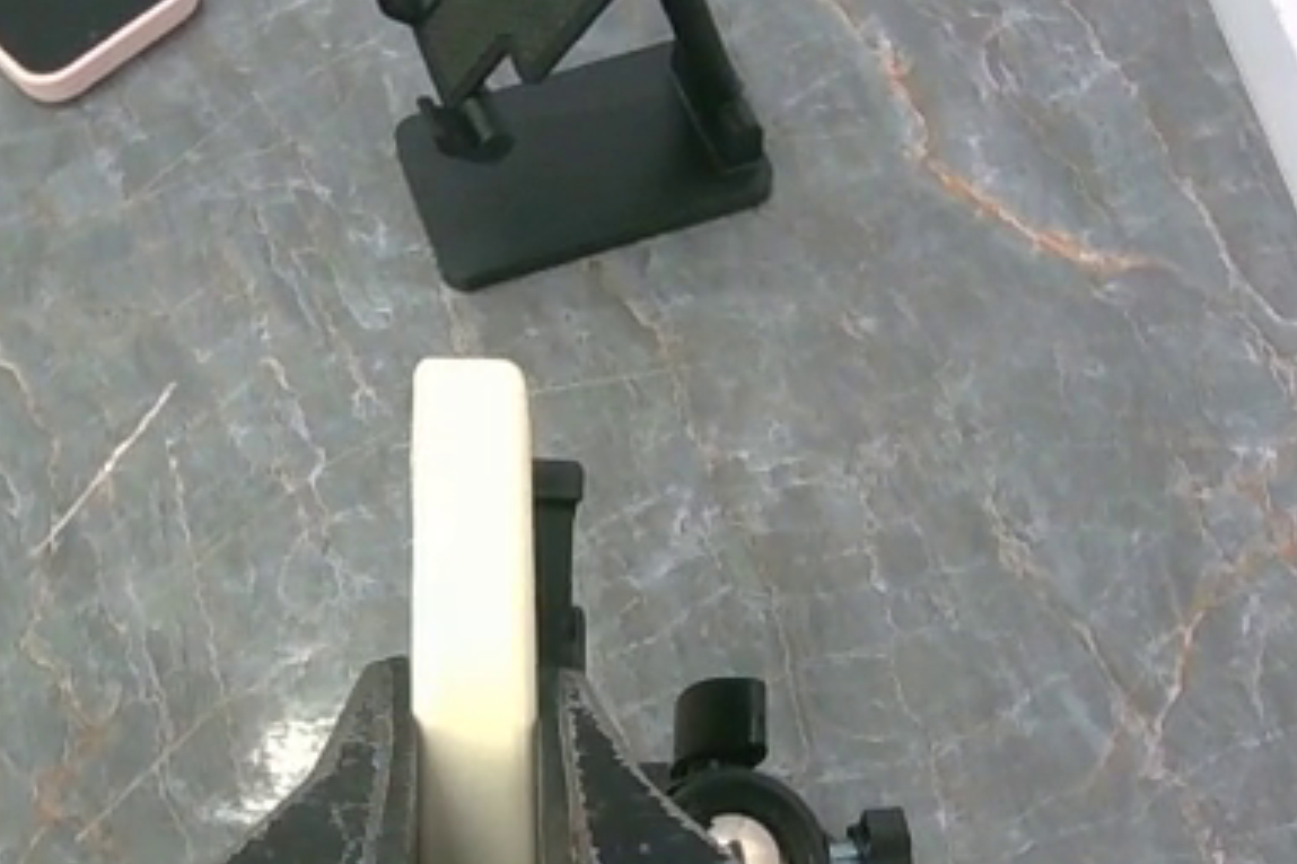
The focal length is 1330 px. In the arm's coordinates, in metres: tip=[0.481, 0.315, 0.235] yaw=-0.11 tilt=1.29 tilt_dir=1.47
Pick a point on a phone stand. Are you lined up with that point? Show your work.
Phone stand: at (536, 174)
Where the gripper would land if lowered vertically: (488, 715)
Offset right in the image ~ 0.013 m
Offset up in the image ~ 0.247 m
Image right, in the arm's axes = (cos(yaw), sin(yaw)) = (cos(-0.11), sin(-0.11)) = (0.994, -0.110)
Image up, in the arm's axes = (-sin(yaw), cos(yaw)) = (0.110, 0.994)
Move = offset right * image right + offset up * image up = 0.013 * (0.994, -0.110) + 0.247 * (0.110, 0.994) = (0.040, 0.244) m
New position = tip + move = (0.481, 0.315) + (0.040, 0.244) = (0.521, 0.559) m
Distance to move = sqrt(0.040**2 + 0.244**2) = 0.247 m
Lined up (within 0.02 m)? 0.247 >= 0.02, so no
